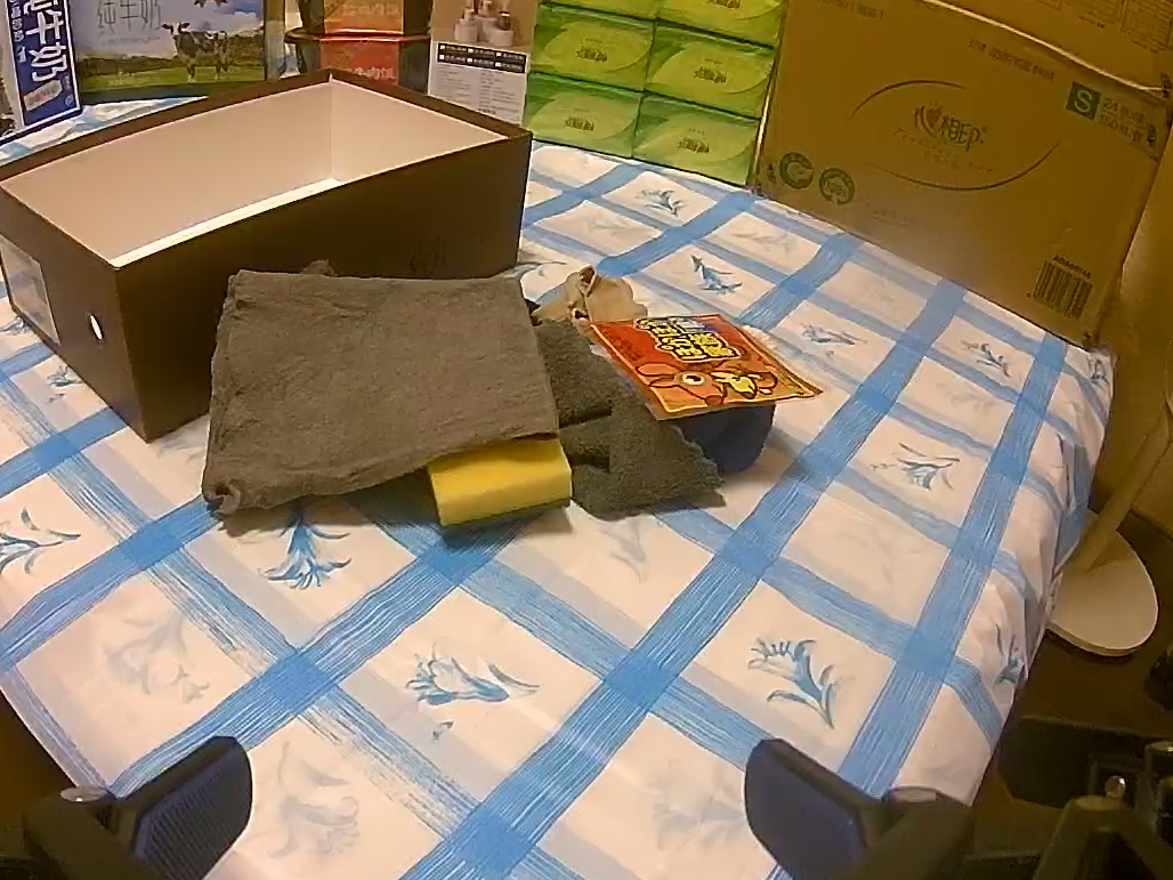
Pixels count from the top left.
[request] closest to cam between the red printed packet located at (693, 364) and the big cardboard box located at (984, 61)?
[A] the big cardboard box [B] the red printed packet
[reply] [B]
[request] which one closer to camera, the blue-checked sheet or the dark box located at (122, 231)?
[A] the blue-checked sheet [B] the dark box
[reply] [A]
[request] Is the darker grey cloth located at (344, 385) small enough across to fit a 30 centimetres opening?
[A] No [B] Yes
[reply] [B]
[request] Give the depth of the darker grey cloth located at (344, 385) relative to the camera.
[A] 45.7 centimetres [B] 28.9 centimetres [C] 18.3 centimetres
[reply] [A]
